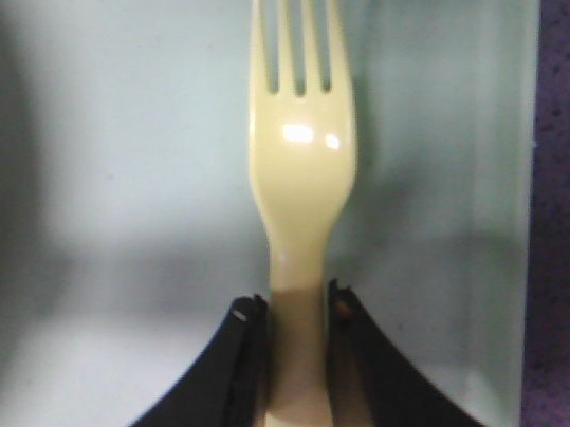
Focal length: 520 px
<question>What's the range from the camera to the point at [244, 403]? A rough figure will do. Write numbers in words.</question>
<answer>three inches</answer>
<question>Distance between the point at [244, 403] and the point at [541, 3] please
A rough figure will do. Write numbers in words.</question>
<answer>four inches</answer>
<question>Checking: how far is the point at [242, 67] from my camera right now? A rough figure will do. Write numbers in words.</question>
<answer>five inches</answer>
